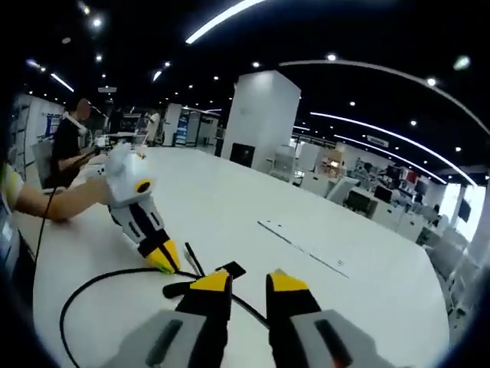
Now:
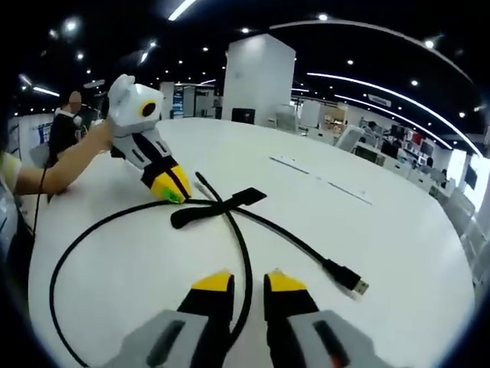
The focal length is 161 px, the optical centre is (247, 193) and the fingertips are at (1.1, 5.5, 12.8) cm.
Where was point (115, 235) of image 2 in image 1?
[114, 293]
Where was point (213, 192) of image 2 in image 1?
[199, 266]
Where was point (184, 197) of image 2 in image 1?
[173, 270]
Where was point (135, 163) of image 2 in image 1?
[132, 237]
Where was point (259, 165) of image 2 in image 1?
[245, 231]
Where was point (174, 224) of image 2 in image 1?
[165, 294]
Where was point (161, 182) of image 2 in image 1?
[154, 257]
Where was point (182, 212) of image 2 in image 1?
[172, 286]
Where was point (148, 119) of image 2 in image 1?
[143, 193]
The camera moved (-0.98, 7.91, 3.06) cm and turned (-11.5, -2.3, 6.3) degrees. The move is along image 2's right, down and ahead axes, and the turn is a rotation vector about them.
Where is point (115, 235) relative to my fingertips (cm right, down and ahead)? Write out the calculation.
Match in image 1: (114, 293)
Lens distortion: too large to triangulate
Depth ≈ 13.7 cm
Right of the camera ≈ -15.5 cm
Down from the camera ≈ 5.0 cm
From the fingertips = (right, down, depth) - fingertips = (-15.5, 5.0, 13.7) - (1.1, 5.5, 12.8) = (-16.6, -0.5, 0.9) cm
Between the fingers? no
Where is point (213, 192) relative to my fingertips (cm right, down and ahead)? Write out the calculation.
Match in image 1: (199, 266)
Lens distortion: too large to triangulate
Depth ≈ 23.4 cm
Right of the camera = (x - centre x) × depth / focal length = (213 - 247) × 23.4 / 161 = -4.9 cm
Down from the camera = (y - centre y) × depth / focal length = (192 - 193) × 23.4 / 161 = -0.1 cm
From the fingertips = (right, down, depth) - fingertips = (-4.9, -0.1, 23.4) - (1.1, 5.5, 12.8) = (-6.0, -5.6, 10.6) cm
Between the fingers? no
